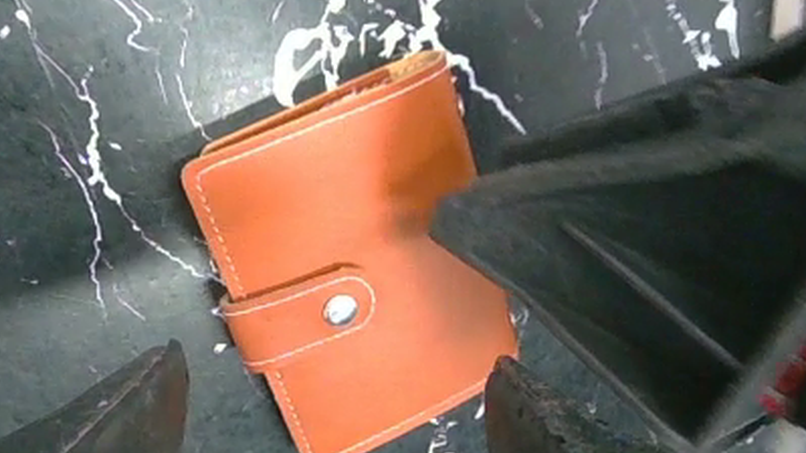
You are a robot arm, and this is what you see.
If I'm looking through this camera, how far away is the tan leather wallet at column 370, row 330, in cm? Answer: 22.8 centimeters
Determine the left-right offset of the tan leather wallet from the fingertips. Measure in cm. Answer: right 1.0 centimeters
